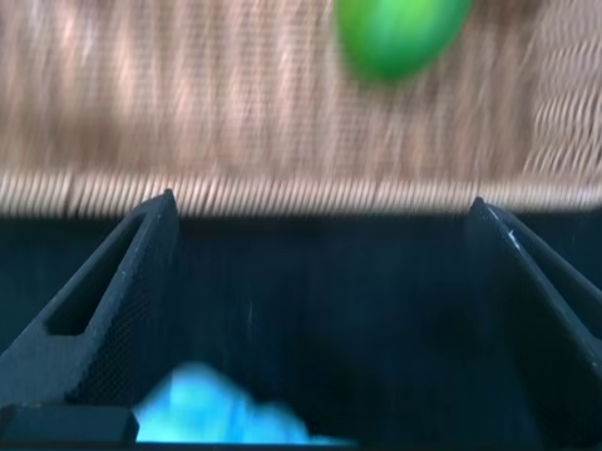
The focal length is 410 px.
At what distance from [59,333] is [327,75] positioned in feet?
0.659

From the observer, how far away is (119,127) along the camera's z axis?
218mm

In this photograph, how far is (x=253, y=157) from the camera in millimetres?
235

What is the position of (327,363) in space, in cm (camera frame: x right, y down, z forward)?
(1.6, 8.5, 24.8)

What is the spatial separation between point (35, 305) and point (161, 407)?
8.9cm

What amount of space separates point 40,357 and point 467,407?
0.269 meters

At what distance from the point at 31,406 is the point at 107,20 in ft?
0.690

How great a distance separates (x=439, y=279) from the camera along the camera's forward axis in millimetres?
256

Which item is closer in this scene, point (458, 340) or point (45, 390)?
point (45, 390)

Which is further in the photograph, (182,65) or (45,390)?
(182,65)

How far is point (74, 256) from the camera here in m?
0.218

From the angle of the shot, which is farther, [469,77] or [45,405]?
[469,77]

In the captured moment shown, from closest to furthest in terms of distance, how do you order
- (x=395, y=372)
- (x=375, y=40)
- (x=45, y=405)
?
(x=45, y=405), (x=375, y=40), (x=395, y=372)

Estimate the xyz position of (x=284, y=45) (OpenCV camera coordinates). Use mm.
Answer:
(-10, -101, 230)

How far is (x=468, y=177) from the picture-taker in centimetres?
26.0

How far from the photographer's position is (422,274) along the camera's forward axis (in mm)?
254

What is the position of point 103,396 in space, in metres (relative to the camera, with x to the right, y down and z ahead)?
(-0.037, 0.032, 0.075)

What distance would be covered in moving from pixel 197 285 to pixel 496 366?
0.655 feet

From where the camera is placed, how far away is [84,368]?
7.0cm

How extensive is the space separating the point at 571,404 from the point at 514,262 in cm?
3.4

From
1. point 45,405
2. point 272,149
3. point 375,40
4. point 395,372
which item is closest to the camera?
point 45,405

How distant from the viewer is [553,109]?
24.5 centimetres

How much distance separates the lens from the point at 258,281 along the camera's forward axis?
0.236 meters
